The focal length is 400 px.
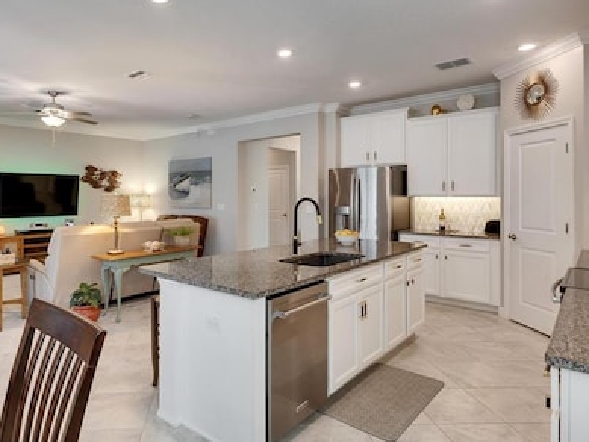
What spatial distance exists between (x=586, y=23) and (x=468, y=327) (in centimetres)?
284

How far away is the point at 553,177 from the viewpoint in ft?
13.7

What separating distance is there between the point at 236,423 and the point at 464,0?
2996 millimetres

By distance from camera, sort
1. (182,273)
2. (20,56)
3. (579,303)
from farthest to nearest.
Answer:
(20,56)
(182,273)
(579,303)

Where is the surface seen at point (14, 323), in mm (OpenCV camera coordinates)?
(-2921, 1071, 3876)

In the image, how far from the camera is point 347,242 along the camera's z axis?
372 cm

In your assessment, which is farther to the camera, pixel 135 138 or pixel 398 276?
pixel 135 138

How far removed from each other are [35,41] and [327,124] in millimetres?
4004

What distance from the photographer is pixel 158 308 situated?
2.74m

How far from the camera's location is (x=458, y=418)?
2.76 meters

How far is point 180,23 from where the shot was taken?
2850mm

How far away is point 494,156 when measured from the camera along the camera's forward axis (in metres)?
4.91

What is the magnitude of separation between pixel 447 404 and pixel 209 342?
5.42 feet

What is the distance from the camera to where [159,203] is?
8169 mm

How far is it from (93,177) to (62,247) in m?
3.87

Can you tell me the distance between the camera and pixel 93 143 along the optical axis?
7367mm

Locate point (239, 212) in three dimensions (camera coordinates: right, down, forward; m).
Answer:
(-0.99, -0.16, 6.99)

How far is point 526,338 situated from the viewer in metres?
4.25

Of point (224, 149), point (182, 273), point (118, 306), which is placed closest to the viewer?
point (182, 273)

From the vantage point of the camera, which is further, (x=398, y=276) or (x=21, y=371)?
(x=398, y=276)

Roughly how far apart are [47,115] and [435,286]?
5.05 m

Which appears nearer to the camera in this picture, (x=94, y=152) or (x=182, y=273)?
(x=182, y=273)

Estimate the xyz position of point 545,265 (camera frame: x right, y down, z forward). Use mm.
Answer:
(2281, 385, 4298)
